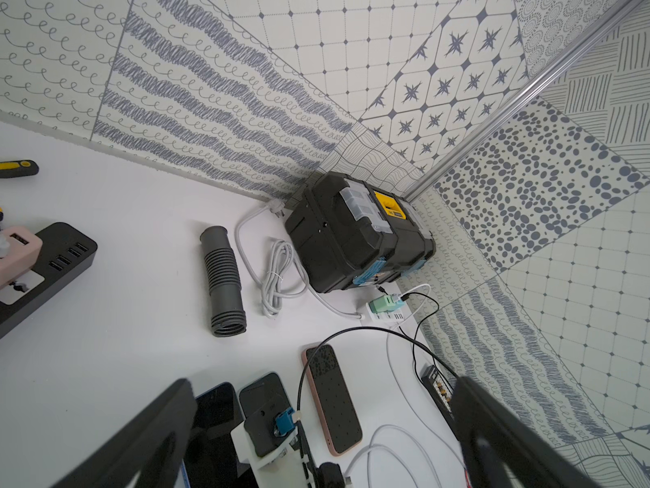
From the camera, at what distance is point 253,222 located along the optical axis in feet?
1.819

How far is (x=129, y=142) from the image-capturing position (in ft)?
1.475

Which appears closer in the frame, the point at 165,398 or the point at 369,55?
the point at 165,398

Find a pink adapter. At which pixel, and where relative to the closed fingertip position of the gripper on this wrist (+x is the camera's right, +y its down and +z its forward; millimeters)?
(10, 253), offset (-249, -41, 119)

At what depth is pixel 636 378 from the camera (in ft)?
1.740

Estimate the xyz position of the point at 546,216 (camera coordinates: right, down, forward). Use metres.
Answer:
(0.531, -0.062, 0.655)

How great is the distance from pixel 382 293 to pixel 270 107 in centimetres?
51.2

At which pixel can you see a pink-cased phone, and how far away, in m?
(331, 401), 0.418 m

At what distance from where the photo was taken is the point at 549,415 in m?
0.608

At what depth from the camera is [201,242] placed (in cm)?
43.8

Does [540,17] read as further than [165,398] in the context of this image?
Yes

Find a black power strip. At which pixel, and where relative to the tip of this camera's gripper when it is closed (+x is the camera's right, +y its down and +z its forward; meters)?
(44, 261), offset (-0.271, -0.032, 0.166)

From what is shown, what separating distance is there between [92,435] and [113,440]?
25.8 centimetres

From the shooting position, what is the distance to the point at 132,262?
350mm

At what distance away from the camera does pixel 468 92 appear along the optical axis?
2.126ft

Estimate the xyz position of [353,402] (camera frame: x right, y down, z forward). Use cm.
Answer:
(4.7, 24.8, 46.4)

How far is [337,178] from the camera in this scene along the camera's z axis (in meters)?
0.533

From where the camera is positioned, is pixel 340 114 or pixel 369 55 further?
pixel 340 114

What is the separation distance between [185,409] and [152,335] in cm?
27.9

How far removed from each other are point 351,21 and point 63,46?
390 millimetres
